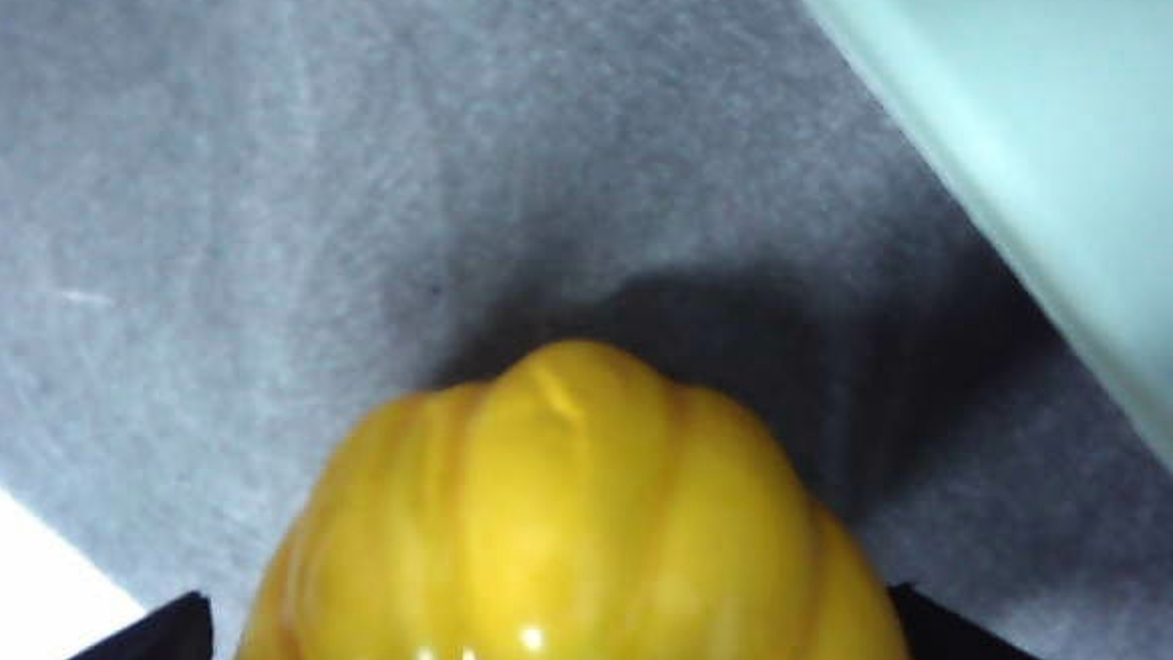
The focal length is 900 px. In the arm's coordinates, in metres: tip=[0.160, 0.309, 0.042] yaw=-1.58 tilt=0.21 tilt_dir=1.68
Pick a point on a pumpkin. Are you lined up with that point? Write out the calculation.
Pumpkin: at (570, 604)
Going straight down, the gripper lands at: (552, 619)
Gap right in the picture ~ 0.008 m
Gap up in the picture ~ 0.024 m
Picture right, in the arm's axes = (cos(yaw), sin(yaw)) = (cos(-1.58), sin(-1.58)) = (-0.009, -1.000)
Picture up, in the arm's axes = (-sin(yaw), cos(yaw)) = (1.000, -0.009)
Move = gap right * picture right + gap up * picture up = 0.008 * (-0.009, -1.000) + 0.024 * (1.000, -0.009) = (0.024, -0.008) m
New position = tip + move = (0.160, 0.309) + (0.024, -0.008) = (0.184, 0.301) m
Distance to move = sqrt(0.024**2 + (-0.008)**2) = 0.025 m
Lined up (within 0.02 m)? 0.025 >= 0.02, so no
